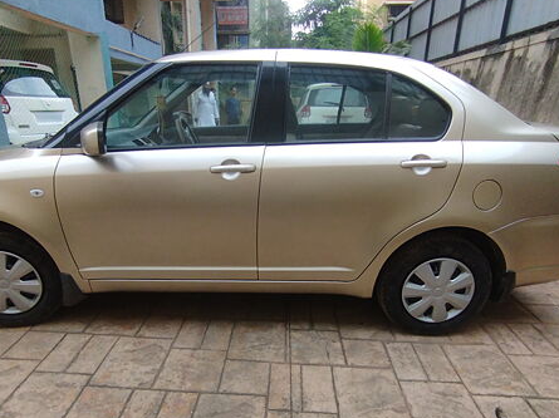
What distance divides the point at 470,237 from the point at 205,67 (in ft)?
6.27

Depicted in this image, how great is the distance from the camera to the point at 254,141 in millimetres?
2258

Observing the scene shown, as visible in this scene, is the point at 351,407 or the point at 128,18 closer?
the point at 351,407

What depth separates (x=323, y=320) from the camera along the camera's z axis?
261 centimetres

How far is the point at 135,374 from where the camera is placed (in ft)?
6.61

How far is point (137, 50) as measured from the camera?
37.3 feet

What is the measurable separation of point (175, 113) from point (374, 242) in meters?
1.50

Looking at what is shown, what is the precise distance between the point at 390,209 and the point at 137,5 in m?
14.5

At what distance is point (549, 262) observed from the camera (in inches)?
95.1

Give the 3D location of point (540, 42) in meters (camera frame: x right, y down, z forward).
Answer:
(4.03, -2.58, 6.46)

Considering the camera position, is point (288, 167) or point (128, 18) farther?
point (128, 18)

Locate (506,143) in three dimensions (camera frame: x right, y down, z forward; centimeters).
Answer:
(126, -36, 227)

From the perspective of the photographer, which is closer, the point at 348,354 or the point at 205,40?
the point at 348,354

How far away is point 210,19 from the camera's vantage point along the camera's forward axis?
23.0 m

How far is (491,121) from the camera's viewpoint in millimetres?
2294

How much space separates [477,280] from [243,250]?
1435mm

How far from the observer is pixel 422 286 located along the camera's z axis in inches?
93.9

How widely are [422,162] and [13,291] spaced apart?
263 centimetres

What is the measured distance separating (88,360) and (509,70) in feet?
26.6

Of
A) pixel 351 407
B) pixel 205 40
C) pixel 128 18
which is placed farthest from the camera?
pixel 205 40

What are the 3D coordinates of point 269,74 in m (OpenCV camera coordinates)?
(-0.07, -0.78, 2.30)

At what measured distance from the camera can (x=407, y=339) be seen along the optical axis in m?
2.44

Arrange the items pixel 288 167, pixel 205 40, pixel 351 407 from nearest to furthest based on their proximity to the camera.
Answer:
pixel 351 407 < pixel 288 167 < pixel 205 40
